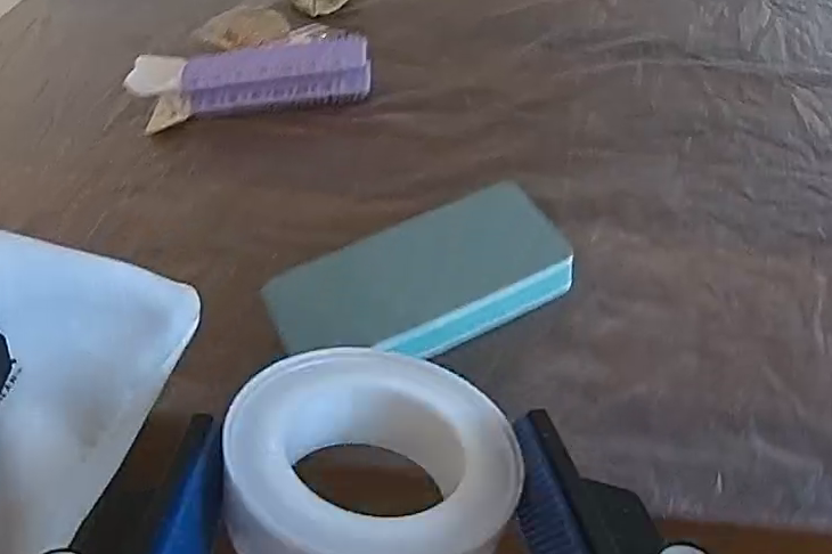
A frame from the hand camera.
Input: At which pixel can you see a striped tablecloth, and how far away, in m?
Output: not in the image
